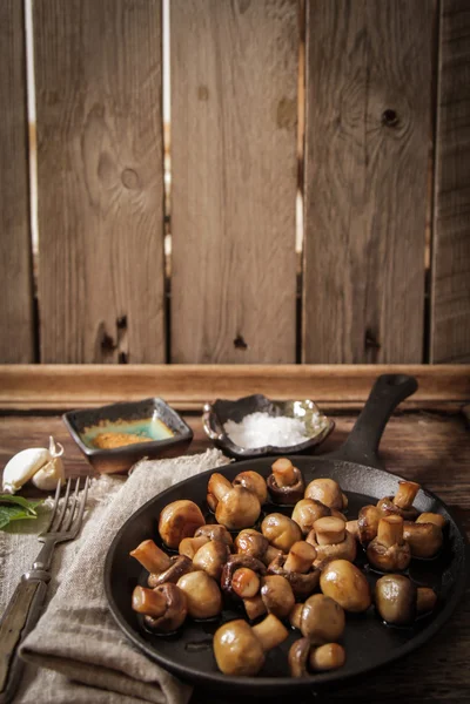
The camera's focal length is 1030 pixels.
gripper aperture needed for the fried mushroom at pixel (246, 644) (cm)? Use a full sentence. For the fried mushroom at pixel (246, 644), the width is 3 centimeters.
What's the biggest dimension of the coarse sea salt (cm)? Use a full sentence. The estimated length of the coarse sea salt is 7 centimeters.
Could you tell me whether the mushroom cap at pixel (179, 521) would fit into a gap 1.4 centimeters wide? nope
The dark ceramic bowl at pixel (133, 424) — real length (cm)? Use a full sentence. At full length, the dark ceramic bowl at pixel (133, 424) measures close to 10 centimeters.
